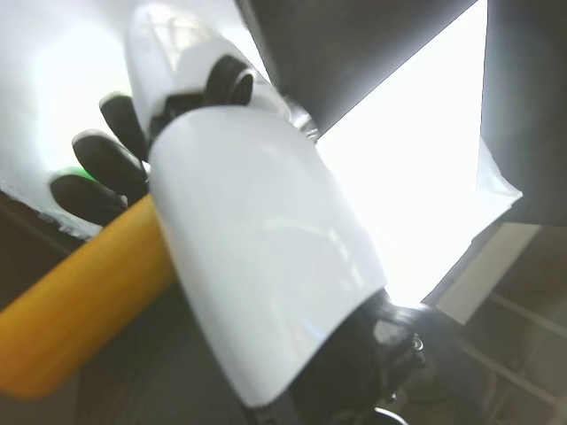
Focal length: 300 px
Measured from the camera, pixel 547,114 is 0.55 m away.
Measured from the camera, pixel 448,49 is 0.40 m away.
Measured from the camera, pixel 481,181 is 0.63 m away.
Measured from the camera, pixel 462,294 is 1.90 m away.
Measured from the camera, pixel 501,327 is 1.91 m away.
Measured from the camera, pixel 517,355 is 1.80 m away.
